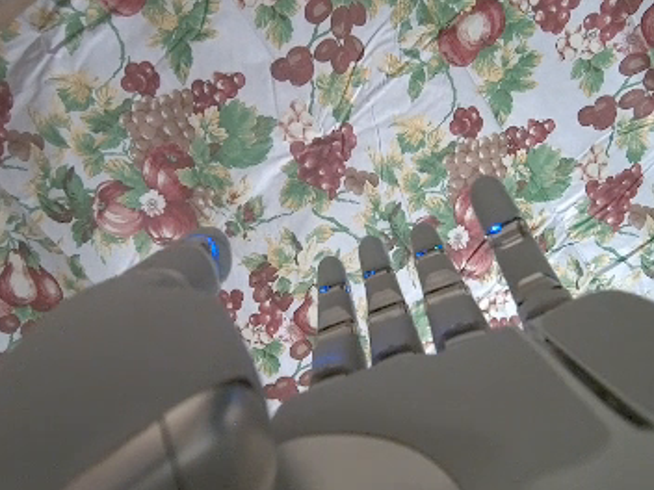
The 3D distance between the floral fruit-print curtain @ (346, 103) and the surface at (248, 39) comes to 14.0 cm.
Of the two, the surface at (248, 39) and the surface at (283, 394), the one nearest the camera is the surface at (248, 39).
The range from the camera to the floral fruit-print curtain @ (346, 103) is 53.3 cm.
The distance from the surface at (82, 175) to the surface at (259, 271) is 24.5 cm.
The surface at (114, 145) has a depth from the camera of 50.9 cm.
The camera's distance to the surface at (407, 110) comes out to 54.6 cm.
